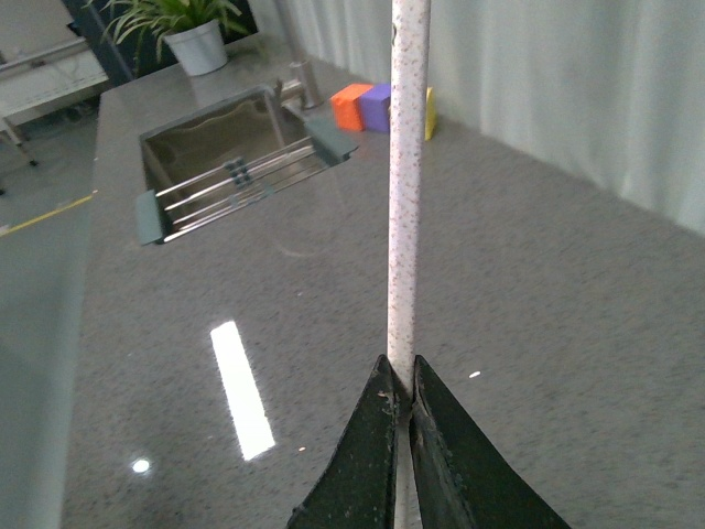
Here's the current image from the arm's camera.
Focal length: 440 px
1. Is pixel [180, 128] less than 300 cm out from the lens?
Yes
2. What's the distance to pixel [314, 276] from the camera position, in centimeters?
51.8 cm, roughly.
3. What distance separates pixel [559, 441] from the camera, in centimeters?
Around 31.3 cm.
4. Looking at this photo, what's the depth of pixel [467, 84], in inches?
Somewhere near 25.5 in.
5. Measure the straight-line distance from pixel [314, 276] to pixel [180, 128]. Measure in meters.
About 0.781 m.
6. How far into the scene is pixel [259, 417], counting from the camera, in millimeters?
Maybe 388 mm.
